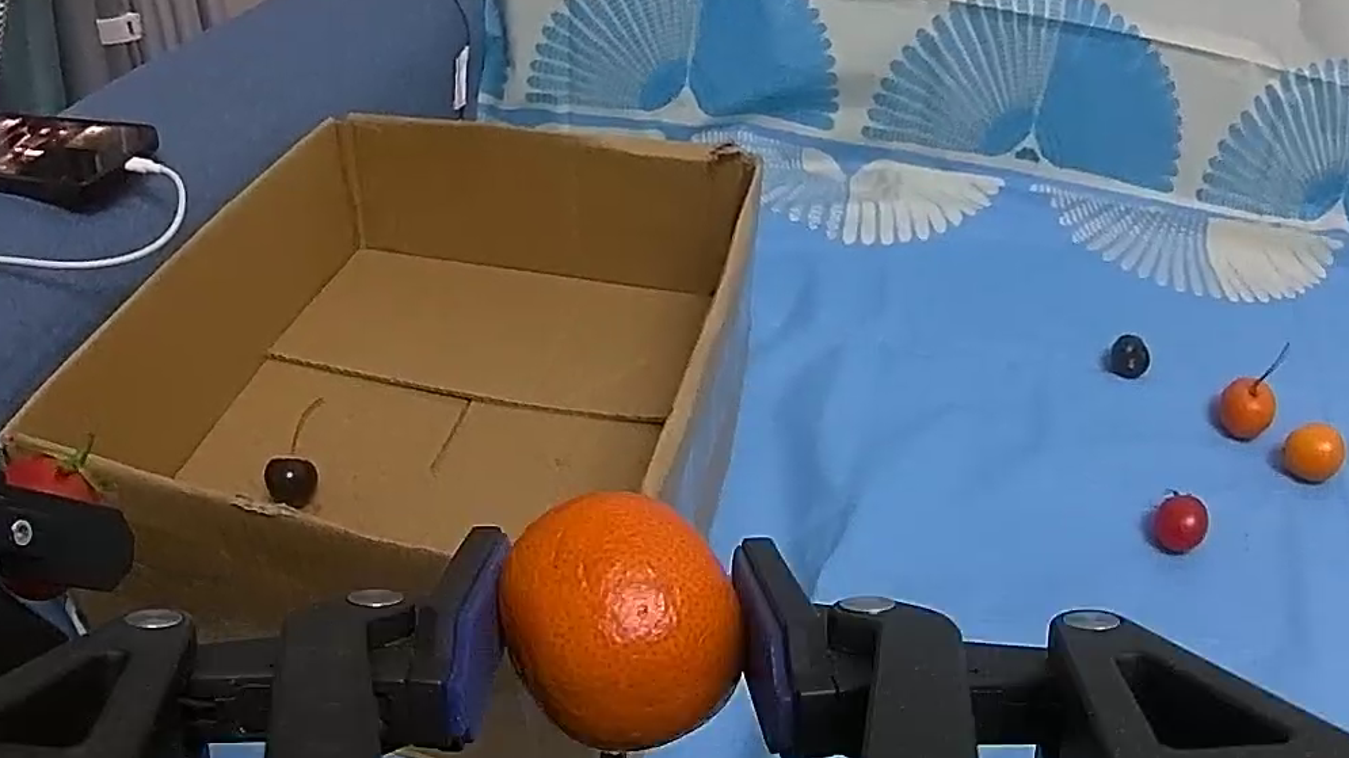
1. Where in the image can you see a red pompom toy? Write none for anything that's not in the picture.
none
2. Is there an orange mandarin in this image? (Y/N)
Y
